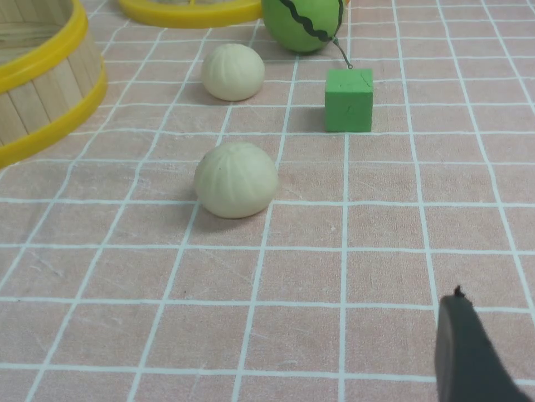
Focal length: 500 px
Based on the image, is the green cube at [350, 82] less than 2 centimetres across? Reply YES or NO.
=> NO
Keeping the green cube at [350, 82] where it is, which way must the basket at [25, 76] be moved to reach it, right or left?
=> right
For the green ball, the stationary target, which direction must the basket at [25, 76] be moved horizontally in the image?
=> right
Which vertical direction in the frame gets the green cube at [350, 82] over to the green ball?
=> up
